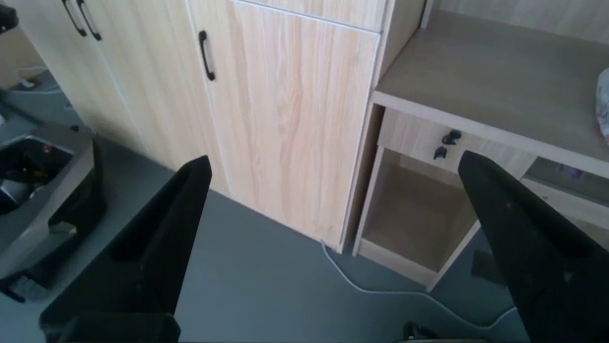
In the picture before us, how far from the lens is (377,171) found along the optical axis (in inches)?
32.38

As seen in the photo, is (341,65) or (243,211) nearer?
(341,65)

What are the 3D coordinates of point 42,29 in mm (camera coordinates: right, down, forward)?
(-832, -454, 1024)

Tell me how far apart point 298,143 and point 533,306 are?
2.495ft

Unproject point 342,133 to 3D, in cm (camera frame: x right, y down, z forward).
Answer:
(8.8, -8.6, 75.0)

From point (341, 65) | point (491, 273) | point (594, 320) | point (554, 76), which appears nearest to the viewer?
point (594, 320)

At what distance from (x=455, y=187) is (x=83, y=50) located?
132.9 centimetres

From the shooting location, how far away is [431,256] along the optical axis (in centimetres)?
102.0

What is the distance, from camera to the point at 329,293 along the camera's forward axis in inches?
41.35

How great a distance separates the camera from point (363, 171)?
84.4 cm

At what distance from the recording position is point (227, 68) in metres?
0.775

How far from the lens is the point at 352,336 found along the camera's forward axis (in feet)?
3.158

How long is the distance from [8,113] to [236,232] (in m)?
1.272

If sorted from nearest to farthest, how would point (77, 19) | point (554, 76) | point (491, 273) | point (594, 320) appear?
1. point (594, 320)
2. point (554, 76)
3. point (77, 19)
4. point (491, 273)

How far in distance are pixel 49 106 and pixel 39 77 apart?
0.869 ft

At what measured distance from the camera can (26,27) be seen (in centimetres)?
104.9

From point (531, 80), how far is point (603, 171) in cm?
23.9

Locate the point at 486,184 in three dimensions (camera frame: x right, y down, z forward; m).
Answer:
(0.063, 0.005, 0.112)

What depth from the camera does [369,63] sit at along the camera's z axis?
61.2cm

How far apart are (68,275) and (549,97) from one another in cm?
142.8

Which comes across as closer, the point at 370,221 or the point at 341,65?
the point at 341,65

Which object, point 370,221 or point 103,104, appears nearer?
point 370,221

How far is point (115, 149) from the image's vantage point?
55.39 inches
